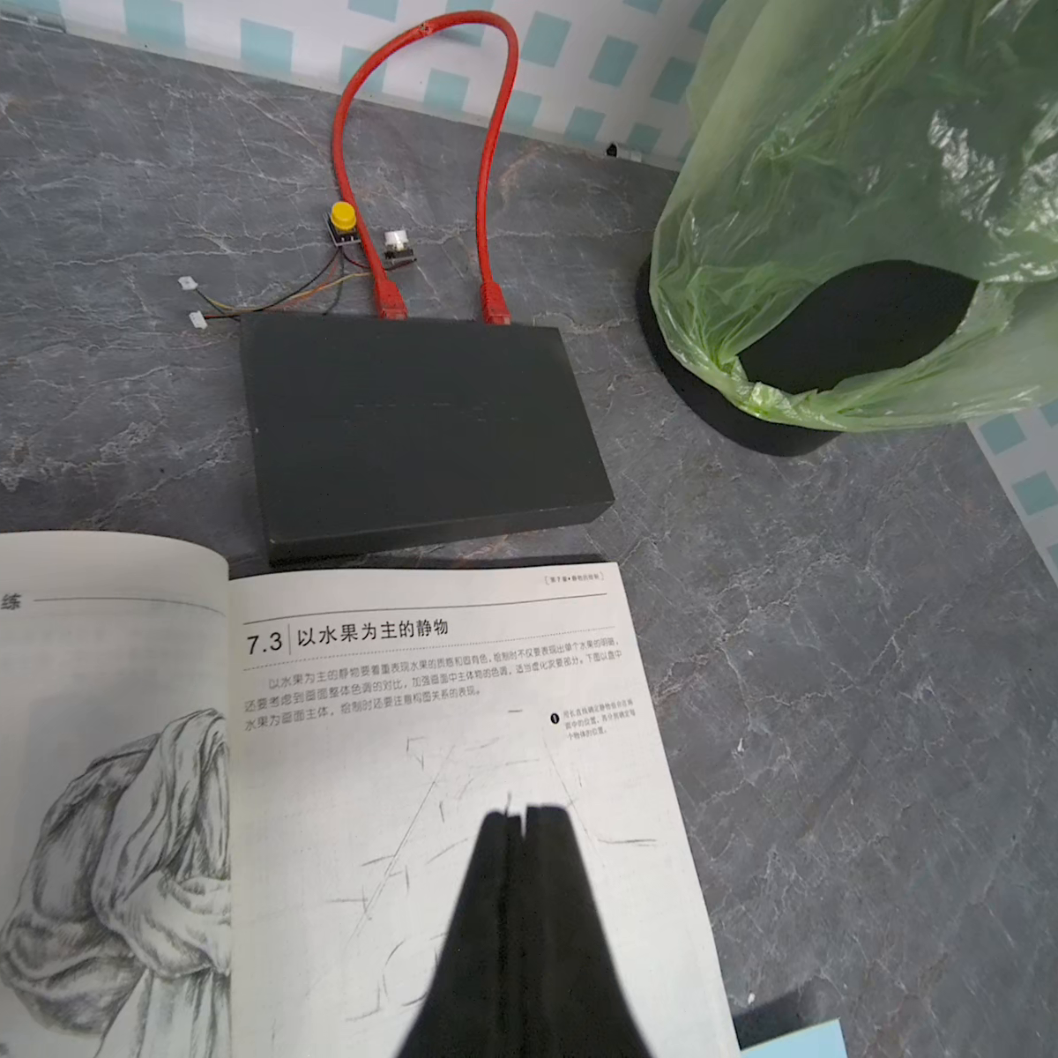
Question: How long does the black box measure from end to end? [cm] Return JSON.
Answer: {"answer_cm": 15.9}

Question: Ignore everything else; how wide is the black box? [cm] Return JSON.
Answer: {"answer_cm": 10.5}

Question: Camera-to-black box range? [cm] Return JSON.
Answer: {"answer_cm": 26.6}

